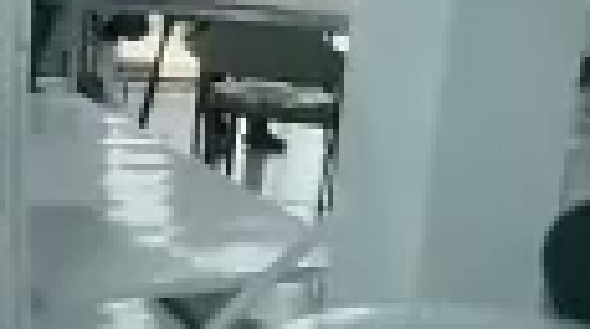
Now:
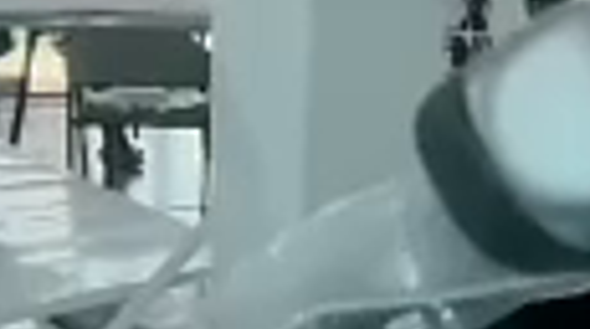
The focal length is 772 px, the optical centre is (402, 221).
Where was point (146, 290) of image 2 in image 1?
[258, 282]
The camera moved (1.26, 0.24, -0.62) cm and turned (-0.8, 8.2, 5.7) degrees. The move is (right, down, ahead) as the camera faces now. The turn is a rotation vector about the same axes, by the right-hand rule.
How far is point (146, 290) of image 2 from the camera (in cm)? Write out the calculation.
Same point in image 1: (258, 282)
Lens distortion: too large to triangulate
Depth ≈ 107.9 cm
